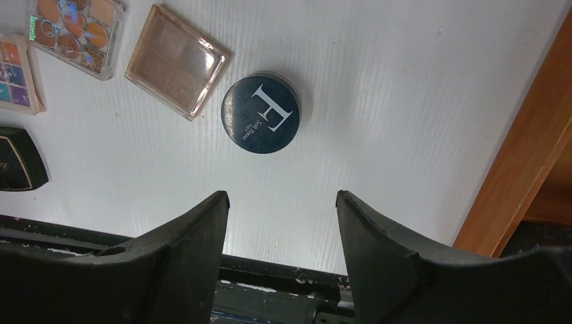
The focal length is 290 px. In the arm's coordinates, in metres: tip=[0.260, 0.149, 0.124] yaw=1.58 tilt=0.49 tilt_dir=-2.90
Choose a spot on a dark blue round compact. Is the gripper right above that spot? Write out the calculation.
Dark blue round compact: pixel (261, 113)
Going straight down, the gripper lands at: (296, 137)
Offset right in the picture ≈ -0.028 m
Offset up in the picture ≈ 0.019 m
Picture right, in the arm's axes = (cos(yaw), sin(yaw)) = (cos(1.58), sin(1.58)) = (-0.009, 1.000)
Picture up, in the arm's axes = (-sin(yaw), cos(yaw)) = (-1.000, -0.009)
Move = offset right * picture right + offset up * picture up = -0.028 * (-0.009, 1.000) + 0.019 * (-1.000, -0.009) = (-0.019, -0.028) m
Goal = tip + move = (0.260, 0.149) + (-0.019, -0.028) = (0.241, 0.121) m
Distance to move = sqrt((-0.019)^2 + (-0.028)^2) = 0.034 m
Lined up (within 0.02 m)? 0.034 >= 0.02, so no
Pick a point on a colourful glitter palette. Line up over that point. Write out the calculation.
Colourful glitter palette: pixel (18, 98)
Going straight down, the gripper lands at: (296, 137)
Offset right in the picture ≈ -0.264 m
Offset up in the picture ≈ 0.021 m
Picture right, in the arm's axes = (cos(yaw), sin(yaw)) = (cos(1.58), sin(1.58)) = (-0.009, 1.000)
Picture up, in the arm's axes = (-sin(yaw), cos(yaw)) = (-1.000, -0.009)
Move = offset right * picture right + offset up * picture up = -0.264 * (-0.009, 1.000) + 0.021 * (-1.000, -0.009) = (-0.019, -0.264) m
Goal = tip + move = (0.260, 0.149) + (-0.019, -0.264) = (0.241, -0.115) m
Distance to move = sqrt((-0.019)^2 + (-0.264)^2) = 0.265 m
Already lined up (within 0.02 m)? 0.265 >= 0.02, so no
